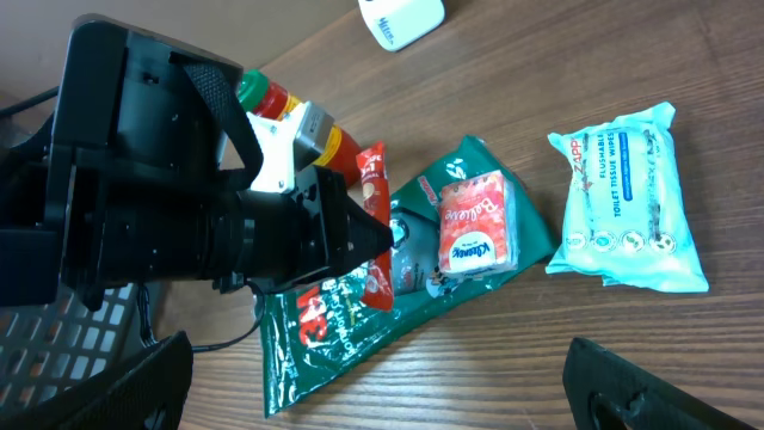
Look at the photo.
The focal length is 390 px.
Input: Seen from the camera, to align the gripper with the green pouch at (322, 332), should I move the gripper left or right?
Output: left
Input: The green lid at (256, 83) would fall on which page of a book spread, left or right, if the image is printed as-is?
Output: left
